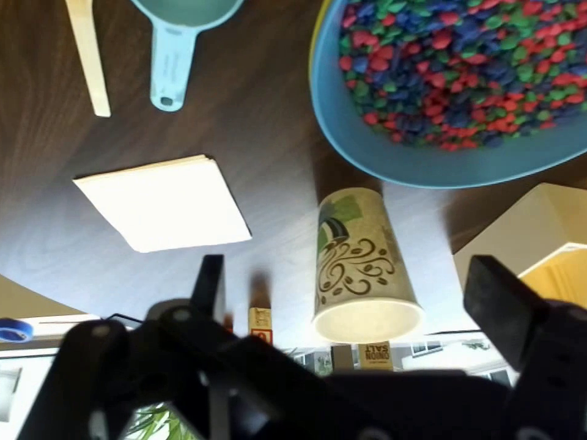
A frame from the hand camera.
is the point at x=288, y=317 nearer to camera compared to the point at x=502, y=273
No.

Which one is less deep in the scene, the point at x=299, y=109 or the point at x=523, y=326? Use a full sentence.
Between the point at x=299, y=109 and the point at x=523, y=326, the one that comes first in depth is the point at x=523, y=326.

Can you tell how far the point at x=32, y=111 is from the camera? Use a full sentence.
Looking through the camera, the point at x=32, y=111 is about 30.8 cm away.

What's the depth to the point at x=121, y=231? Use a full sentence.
The z-distance from the camera to the point at x=121, y=231 is 43.8 cm.

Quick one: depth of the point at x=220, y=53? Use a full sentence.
The range from the camera to the point at x=220, y=53 is 27.9 cm.

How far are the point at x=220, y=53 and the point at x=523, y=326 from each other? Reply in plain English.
Straight-line distance, the point at x=220, y=53 to the point at x=523, y=326: 22.8 cm.

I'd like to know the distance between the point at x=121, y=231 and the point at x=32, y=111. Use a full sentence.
Between the point at x=121, y=231 and the point at x=32, y=111, the distance is 15.9 cm.

